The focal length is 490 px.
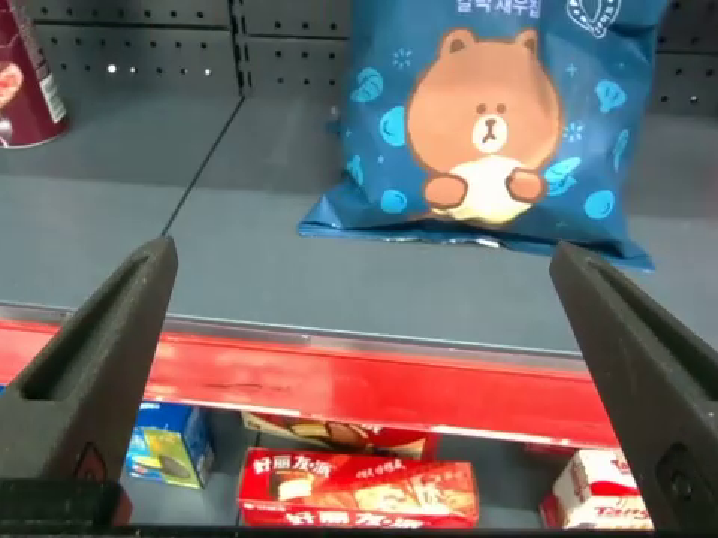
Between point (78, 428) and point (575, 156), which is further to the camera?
point (575, 156)

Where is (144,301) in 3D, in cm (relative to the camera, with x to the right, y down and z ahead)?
(-4.4, 0.7, 9.9)

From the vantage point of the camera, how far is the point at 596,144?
282 mm

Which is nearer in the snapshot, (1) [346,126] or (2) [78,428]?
(2) [78,428]

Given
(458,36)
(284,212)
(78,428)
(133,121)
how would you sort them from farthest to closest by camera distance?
(133,121)
(284,212)
(458,36)
(78,428)

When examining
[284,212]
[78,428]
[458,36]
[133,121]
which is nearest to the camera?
[78,428]

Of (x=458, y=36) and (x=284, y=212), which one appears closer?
(x=458, y=36)

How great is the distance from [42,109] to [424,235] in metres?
0.321

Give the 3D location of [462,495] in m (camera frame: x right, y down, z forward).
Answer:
(0.106, 0.232, 0.507)

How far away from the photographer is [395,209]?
0.287 metres

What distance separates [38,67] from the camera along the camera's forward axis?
1.206 ft

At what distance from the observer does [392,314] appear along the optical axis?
27.4 cm

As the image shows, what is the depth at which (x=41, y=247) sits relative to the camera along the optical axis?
0.985 feet

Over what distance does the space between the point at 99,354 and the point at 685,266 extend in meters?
0.344

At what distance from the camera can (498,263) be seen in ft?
1.021

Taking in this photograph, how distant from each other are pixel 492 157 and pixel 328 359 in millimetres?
141

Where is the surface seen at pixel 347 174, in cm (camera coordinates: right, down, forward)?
(-0.7, -6.0, 30.7)

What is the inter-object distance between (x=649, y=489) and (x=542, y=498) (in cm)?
60.1

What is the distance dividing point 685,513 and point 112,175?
38.7 centimetres

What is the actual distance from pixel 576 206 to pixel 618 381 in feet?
0.709

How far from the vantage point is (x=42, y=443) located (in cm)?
6.5

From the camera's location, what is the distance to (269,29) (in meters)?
0.428

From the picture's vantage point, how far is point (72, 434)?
0.069 meters
